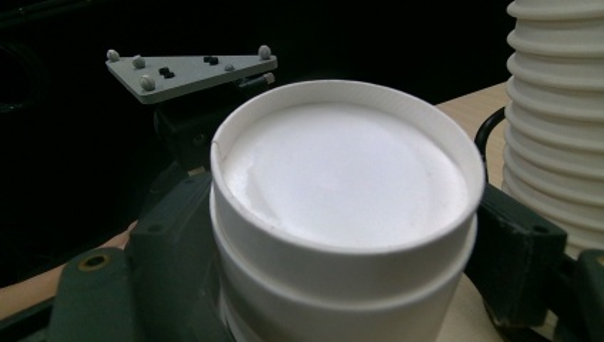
Could you tell me how far apart the spot at pixel column 416, row 324 and the spot at pixel column 393, row 180 really are?
Answer: 31 mm
Give me the depth of the spot at pixel column 393, row 180.
Answer: 72 mm
closer to camera: the spot at pixel column 173, row 264 or the spot at pixel column 544, row 42?
Answer: The spot at pixel column 173, row 264
depth from camera for the spot at pixel column 416, row 324
Answer: 66 mm
How far off is the spot at pixel column 406, row 305 from whoever took this picture?
Answer: 60 mm
Is the spot at pixel column 220, row 84 less than 80 mm away from where the picture was taken?
Answer: No
